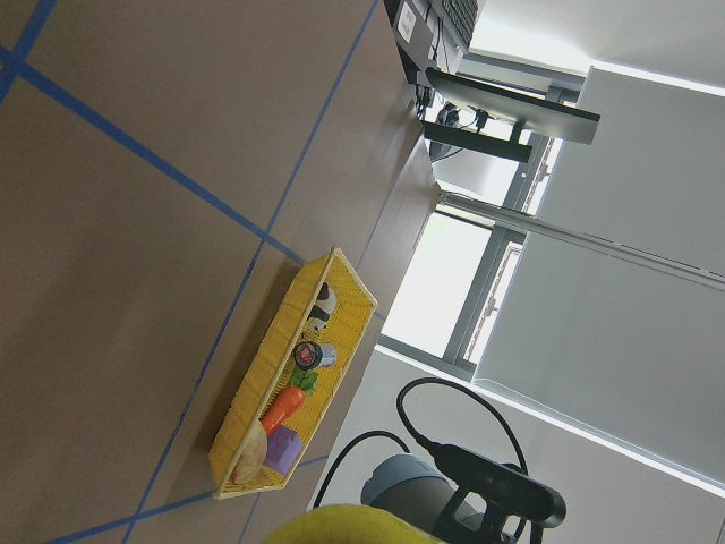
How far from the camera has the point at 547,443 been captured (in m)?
2.304

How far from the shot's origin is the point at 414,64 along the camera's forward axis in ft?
3.534

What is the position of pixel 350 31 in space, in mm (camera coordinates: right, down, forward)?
(-16, -334, 721)

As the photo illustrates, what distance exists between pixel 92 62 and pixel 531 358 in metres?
2.361

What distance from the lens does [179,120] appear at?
497mm

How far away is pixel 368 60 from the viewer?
31.52 inches

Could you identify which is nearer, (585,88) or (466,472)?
(466,472)

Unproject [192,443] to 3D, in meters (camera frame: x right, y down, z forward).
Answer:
(-0.238, 0.236, 0.733)

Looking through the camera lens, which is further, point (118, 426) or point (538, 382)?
point (538, 382)

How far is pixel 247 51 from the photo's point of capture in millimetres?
548

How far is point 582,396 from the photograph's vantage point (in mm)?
2364

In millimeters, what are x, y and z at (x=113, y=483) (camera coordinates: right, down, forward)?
(-286, 240, 603)

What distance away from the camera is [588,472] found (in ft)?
7.330

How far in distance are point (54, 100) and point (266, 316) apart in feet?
1.538

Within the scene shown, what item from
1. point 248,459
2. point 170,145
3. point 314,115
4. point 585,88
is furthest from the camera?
point 585,88

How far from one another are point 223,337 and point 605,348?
2116mm

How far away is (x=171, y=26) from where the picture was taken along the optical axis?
0.449 meters

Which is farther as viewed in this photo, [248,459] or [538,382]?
[538,382]

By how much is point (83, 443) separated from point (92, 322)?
0.141 meters

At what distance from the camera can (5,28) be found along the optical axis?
0.332m

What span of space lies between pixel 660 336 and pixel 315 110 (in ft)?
7.126

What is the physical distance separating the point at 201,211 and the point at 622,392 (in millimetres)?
2267

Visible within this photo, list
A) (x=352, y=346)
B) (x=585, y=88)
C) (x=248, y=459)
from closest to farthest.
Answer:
1. (x=248, y=459)
2. (x=352, y=346)
3. (x=585, y=88)
